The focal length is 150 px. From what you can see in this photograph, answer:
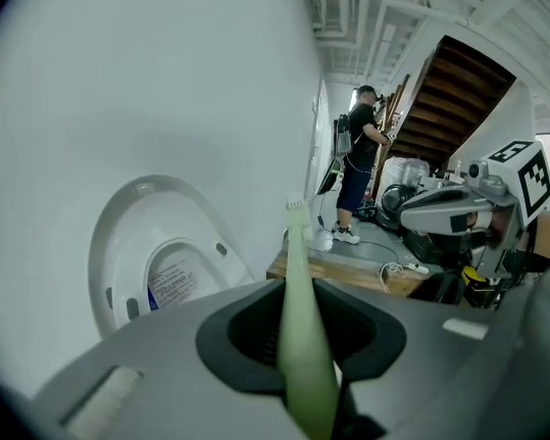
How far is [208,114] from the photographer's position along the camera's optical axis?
376 mm

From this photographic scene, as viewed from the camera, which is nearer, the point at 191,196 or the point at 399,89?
the point at 191,196

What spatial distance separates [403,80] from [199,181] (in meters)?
2.848

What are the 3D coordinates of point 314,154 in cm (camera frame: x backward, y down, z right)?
(-193.6, -89.0, 52.8)

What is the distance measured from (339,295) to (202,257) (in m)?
0.346

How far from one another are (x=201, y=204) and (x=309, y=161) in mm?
1736

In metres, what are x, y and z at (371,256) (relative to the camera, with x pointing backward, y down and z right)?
(-1.272, 0.364, 0.899)

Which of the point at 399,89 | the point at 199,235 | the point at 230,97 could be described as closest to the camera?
the point at 199,235

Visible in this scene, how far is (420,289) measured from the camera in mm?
904

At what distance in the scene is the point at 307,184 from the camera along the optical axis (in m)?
1.913

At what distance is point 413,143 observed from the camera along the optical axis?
68.34 inches

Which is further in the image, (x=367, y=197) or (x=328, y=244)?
(x=367, y=197)

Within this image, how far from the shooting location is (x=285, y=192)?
120.0cm

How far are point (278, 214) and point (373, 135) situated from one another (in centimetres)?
103.4

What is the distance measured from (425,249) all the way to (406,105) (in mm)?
1981

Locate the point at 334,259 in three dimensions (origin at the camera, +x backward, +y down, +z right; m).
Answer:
(-1.293, 0.362, 0.517)

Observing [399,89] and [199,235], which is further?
[399,89]

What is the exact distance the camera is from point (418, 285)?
93.5cm

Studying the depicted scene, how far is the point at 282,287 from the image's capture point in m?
0.105

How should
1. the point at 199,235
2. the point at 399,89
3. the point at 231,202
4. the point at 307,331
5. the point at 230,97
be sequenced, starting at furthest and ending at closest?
the point at 399,89, the point at 231,202, the point at 230,97, the point at 199,235, the point at 307,331

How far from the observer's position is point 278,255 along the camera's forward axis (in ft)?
4.486

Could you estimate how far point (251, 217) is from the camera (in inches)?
30.60

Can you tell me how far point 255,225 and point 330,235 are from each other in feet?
3.434
